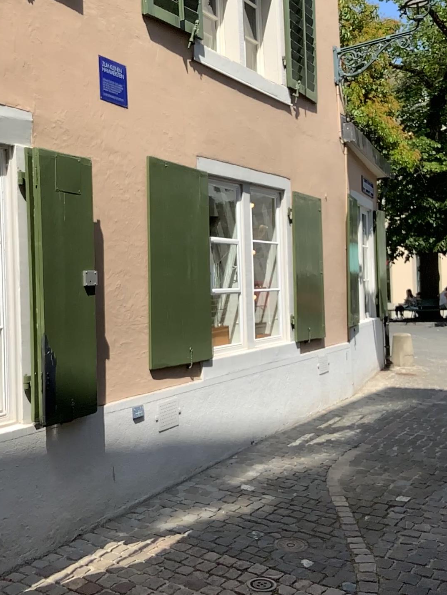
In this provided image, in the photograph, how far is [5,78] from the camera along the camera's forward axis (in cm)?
353

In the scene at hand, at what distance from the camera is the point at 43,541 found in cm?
370

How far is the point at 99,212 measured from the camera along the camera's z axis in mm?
4158

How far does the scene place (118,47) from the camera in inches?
173

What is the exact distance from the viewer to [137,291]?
4.49 meters

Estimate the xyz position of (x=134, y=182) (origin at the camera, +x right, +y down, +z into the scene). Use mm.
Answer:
(-603, -780, 4481)

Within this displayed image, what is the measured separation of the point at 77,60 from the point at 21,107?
61cm

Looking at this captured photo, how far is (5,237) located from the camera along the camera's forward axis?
358cm

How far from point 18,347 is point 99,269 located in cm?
77

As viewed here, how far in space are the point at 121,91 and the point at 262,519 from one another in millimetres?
2859

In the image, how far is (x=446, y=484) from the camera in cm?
462

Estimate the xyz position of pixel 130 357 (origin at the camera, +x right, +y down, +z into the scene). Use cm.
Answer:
(-61, 39, 444)

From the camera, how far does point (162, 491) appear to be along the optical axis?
4.62 m

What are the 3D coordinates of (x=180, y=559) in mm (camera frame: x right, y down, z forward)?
(-226, 1380, 3568)

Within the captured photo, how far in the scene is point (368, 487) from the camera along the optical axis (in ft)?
15.2
